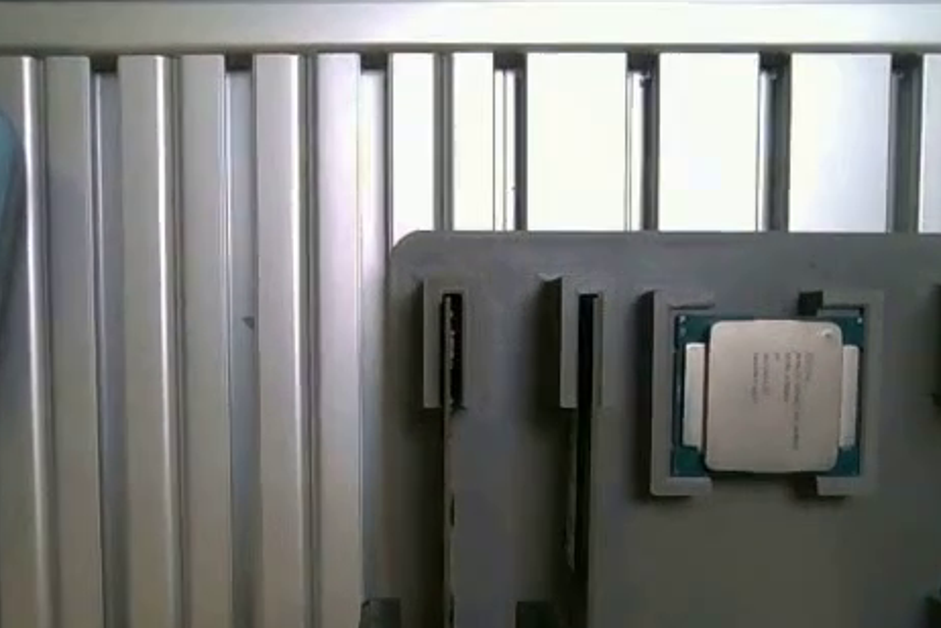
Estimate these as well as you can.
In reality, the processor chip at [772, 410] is 0.038 m wide.
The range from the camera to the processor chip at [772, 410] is 0.220 m.
